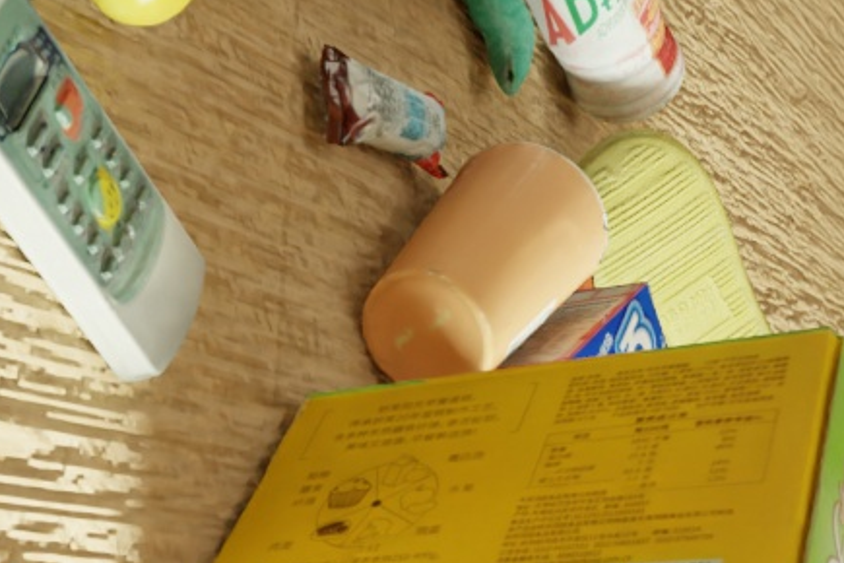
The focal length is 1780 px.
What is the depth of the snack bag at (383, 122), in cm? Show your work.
Edge pixels: (325, 46), (442, 182)
Actual size ≈ 7.8 cm
Size in pixels = √((442 − 325)² + (182 − 46)²) = 179 px
Depth = focal length × actual size ÷ size in pixels = 1780 × 7.8 ÷ 179 = 77.6 cm
